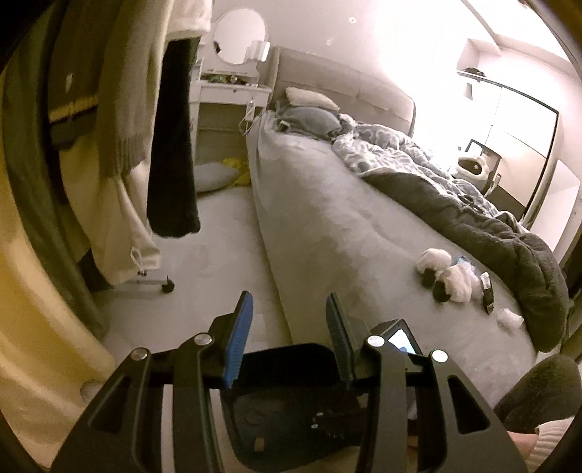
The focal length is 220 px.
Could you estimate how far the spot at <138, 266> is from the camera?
Around 38.4 centimeters.
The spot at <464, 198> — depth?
Around 93.4 centimeters.
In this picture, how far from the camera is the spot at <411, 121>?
Around 178.9 centimeters.
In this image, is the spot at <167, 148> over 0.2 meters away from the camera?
Yes.
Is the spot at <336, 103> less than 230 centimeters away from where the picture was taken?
Yes.
